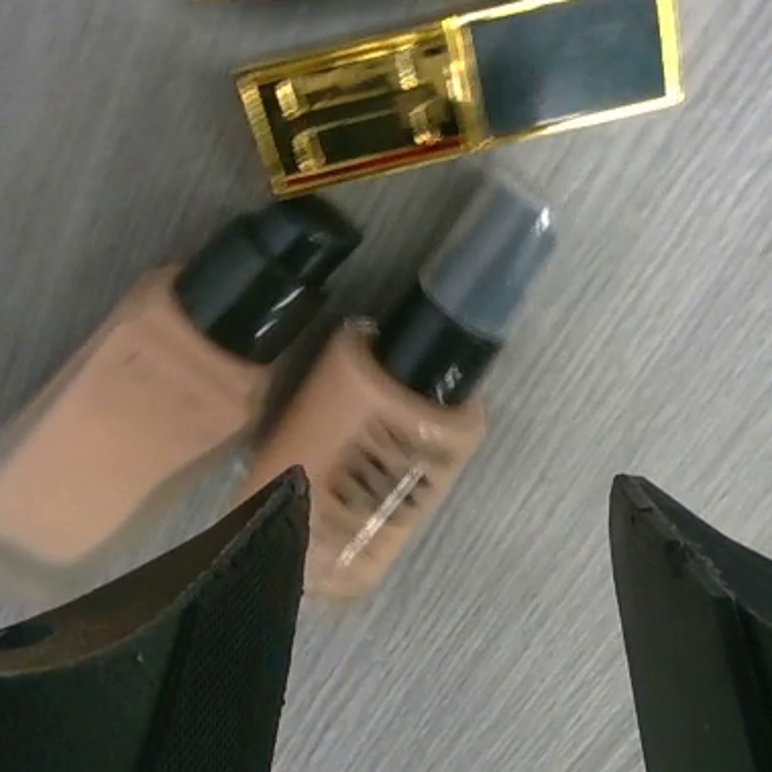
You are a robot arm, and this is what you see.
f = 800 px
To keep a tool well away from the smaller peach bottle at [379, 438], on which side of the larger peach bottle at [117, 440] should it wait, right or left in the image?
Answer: Left
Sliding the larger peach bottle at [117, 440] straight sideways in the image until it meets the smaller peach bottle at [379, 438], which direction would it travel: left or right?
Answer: Right
